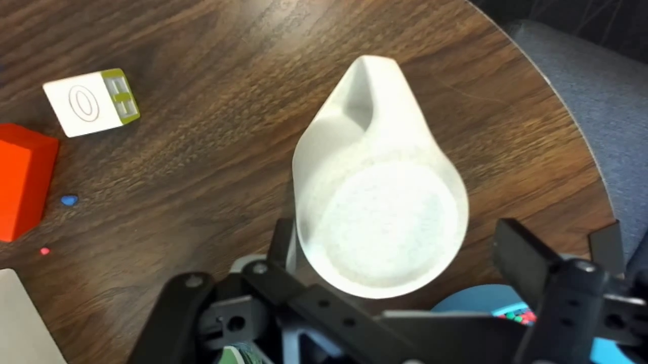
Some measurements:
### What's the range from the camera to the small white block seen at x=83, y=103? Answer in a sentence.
The distance between the lens and the small white block seen at x=83, y=103 is 20.4 centimetres.

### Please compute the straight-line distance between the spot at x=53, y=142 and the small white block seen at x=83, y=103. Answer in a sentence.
The distance of the spot at x=53, y=142 from the small white block seen at x=83, y=103 is about 5.0 centimetres.

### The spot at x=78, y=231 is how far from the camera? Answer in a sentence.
The camera is separated from the spot at x=78, y=231 by 25.9 centimetres.

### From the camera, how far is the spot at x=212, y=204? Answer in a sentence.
The spot at x=212, y=204 is at a depth of 26.4 centimetres.

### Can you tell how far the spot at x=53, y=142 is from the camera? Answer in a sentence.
Relative to the camera, the spot at x=53, y=142 sits at a depth of 23.2 centimetres.

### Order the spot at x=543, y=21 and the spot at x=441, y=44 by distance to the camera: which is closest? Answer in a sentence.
In this photo, of the spot at x=543, y=21 and the spot at x=441, y=44, the one closer to the camera is the spot at x=441, y=44.

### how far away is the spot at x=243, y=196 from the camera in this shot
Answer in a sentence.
From the viewpoint of this photo, the spot at x=243, y=196 is 26.4 centimetres away.

